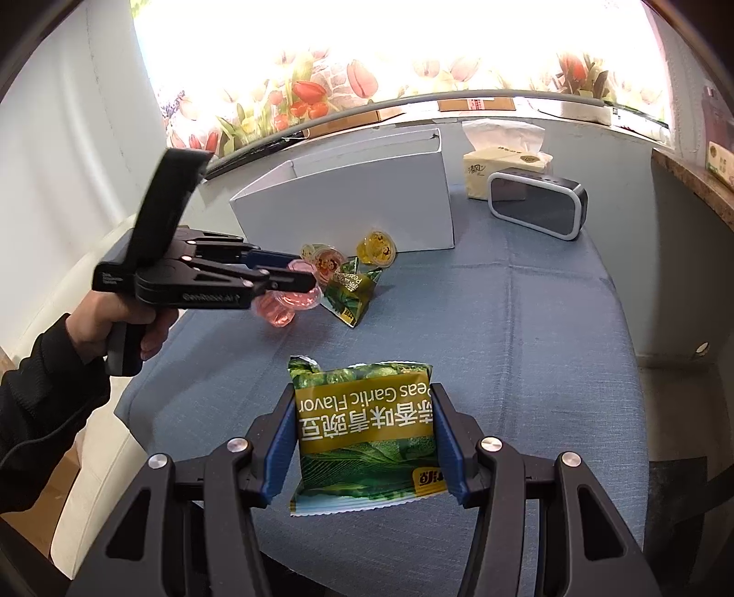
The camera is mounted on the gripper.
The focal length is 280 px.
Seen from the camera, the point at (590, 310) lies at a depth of 201mm.
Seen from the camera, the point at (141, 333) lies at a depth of 186mm.
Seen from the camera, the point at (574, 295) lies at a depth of 217mm.
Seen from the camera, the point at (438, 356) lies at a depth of 220mm.
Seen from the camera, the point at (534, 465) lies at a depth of 67mm.
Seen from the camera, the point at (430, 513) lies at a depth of 137mm.
